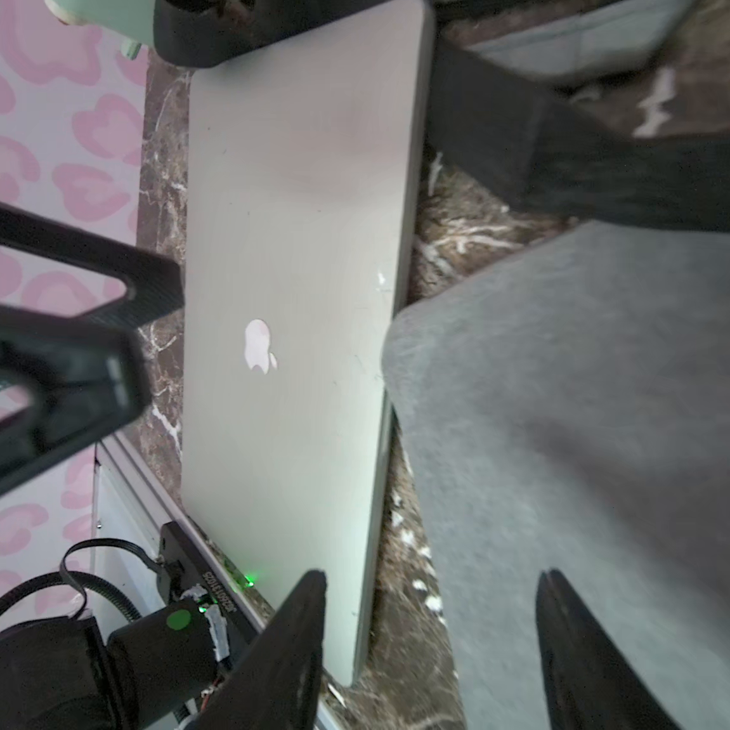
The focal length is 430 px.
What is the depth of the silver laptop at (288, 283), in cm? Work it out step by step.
Real span ≈ 30.7 cm
Edge pixels: (256, 588), (315, 29)
Span in the image = sqrt((315 - 256)^2 + (588 - 29)^2) = 562 px
Distance = focal length * real span / span in the image = 430 * 30.7 / 562 = 23.5 cm
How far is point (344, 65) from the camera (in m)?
0.20
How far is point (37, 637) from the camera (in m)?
0.26
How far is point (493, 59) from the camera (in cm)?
15.8
